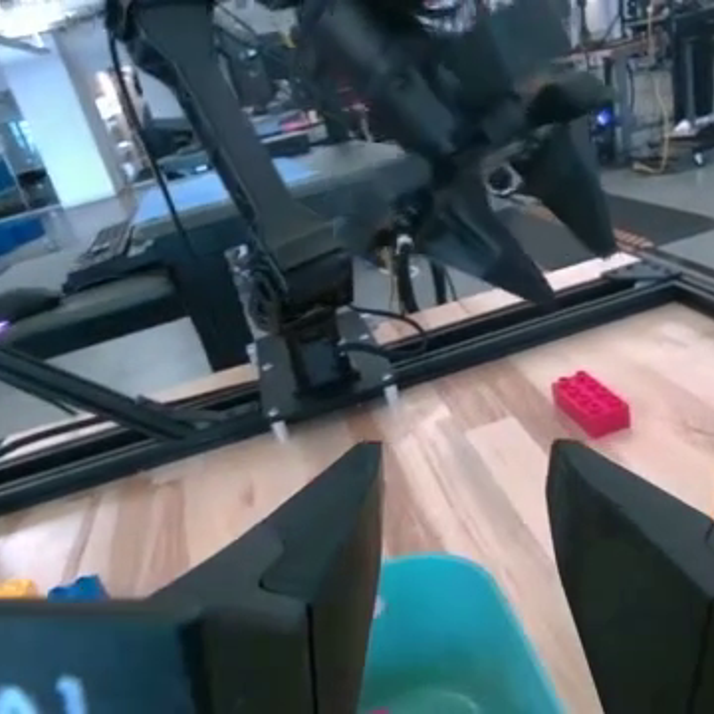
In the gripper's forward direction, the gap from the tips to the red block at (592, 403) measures 34 centimetres.
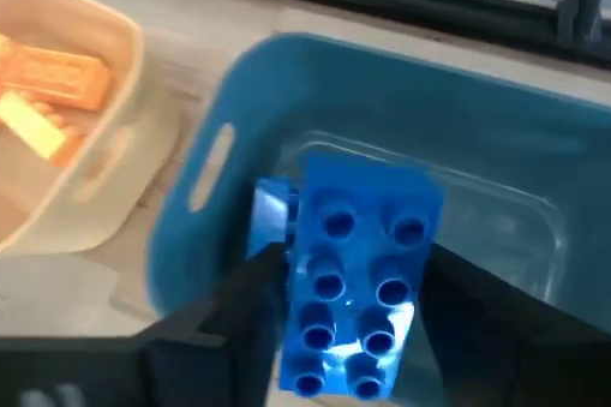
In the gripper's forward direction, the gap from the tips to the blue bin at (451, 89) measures 10 centimetres.
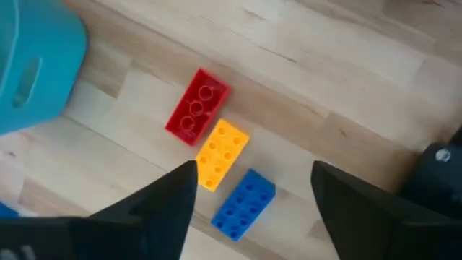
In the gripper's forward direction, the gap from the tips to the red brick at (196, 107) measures 12 centimetres.
